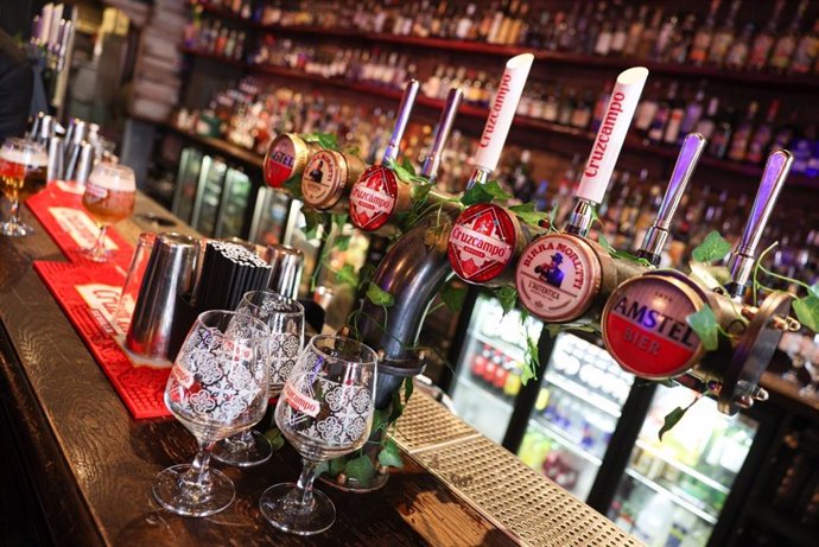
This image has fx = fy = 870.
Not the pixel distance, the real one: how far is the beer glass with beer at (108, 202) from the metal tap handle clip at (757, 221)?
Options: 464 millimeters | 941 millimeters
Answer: 941 millimeters
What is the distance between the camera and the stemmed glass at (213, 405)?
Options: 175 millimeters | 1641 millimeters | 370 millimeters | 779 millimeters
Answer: 779 millimeters
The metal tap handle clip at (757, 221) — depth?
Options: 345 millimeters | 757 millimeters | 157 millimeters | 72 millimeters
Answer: 757 millimeters
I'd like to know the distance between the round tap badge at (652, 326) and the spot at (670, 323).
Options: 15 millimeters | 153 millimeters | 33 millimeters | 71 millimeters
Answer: 15 millimeters
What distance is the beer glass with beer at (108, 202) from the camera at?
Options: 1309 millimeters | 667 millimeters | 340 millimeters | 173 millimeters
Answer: 1309 millimeters
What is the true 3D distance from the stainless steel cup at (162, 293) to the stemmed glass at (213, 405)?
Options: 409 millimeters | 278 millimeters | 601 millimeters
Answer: 278 millimeters
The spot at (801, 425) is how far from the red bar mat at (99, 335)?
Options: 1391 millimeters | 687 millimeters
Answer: 1391 millimeters
